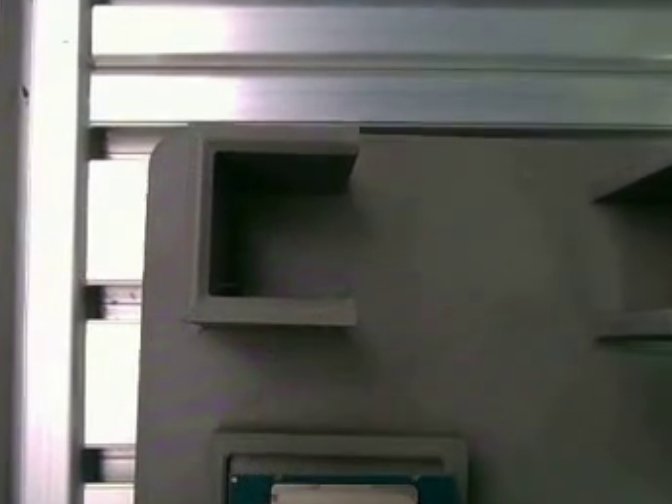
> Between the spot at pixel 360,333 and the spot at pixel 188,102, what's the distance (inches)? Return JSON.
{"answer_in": 2.9}
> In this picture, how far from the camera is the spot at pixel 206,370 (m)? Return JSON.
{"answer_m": 0.183}
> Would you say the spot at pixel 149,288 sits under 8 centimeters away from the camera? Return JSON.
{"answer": false}
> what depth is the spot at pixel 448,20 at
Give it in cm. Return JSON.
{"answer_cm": 20.3}
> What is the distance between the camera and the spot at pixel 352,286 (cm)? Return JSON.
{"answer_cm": 18.8}
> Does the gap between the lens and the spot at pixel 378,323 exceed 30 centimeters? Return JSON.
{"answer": false}
